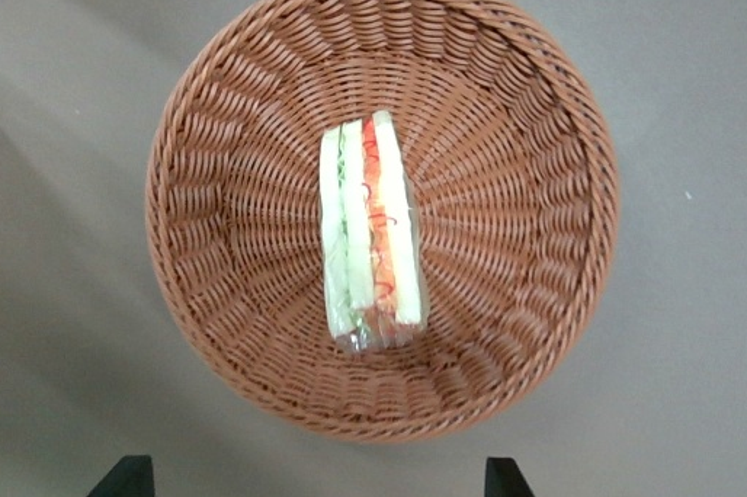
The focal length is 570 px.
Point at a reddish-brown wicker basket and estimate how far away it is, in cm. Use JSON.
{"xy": [502, 131], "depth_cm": 37.0}
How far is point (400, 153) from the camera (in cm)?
33.7
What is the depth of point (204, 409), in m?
0.446
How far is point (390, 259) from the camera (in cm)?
30.1
